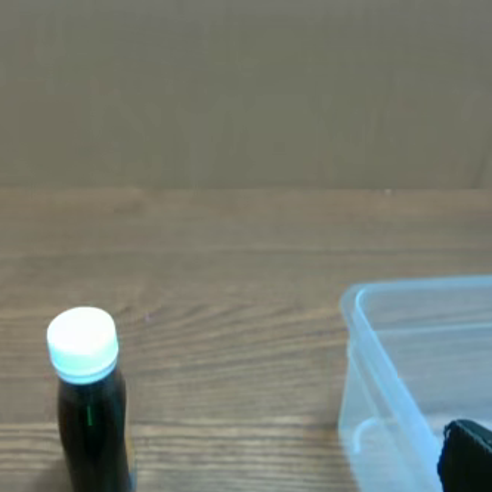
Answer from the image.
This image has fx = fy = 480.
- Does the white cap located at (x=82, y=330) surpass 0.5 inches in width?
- Yes.
